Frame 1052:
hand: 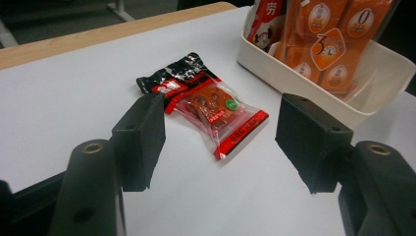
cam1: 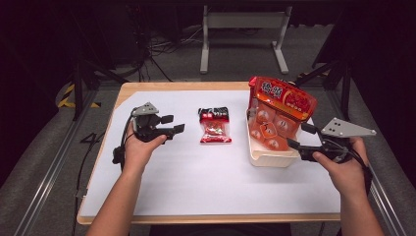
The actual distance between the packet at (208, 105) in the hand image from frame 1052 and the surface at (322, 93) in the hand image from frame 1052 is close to 15.6 centimeters.
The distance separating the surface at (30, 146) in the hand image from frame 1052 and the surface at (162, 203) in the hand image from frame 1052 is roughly 14.3 centimeters.
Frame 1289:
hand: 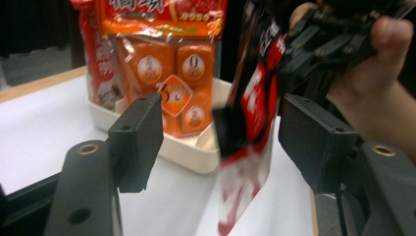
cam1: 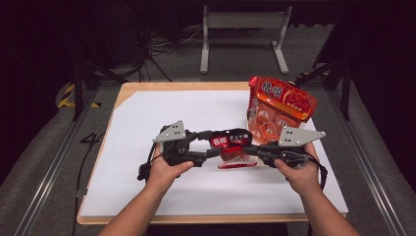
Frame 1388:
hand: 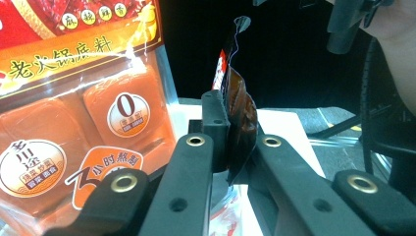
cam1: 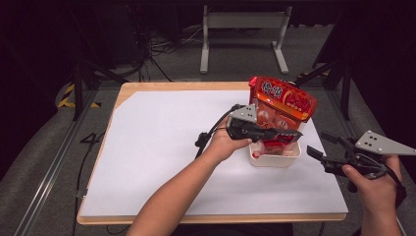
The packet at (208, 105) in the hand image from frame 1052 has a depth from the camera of 26.6 centimeters.
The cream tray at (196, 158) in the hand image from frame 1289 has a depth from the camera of 27.6 centimeters.
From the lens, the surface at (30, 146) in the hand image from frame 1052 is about 20.8 centimeters away.
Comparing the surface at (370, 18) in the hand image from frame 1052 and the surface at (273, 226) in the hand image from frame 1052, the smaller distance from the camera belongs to the surface at (273, 226) in the hand image from frame 1052.
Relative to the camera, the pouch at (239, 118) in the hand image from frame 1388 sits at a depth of 8.5 centimeters.
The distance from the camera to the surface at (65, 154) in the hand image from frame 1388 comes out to 14.1 centimeters.
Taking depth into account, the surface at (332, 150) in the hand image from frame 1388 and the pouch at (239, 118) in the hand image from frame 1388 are 144.0 centimeters apart.
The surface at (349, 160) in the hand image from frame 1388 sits 125.0 centimeters from the camera.
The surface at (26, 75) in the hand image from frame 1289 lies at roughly 167.8 centimeters from the camera.
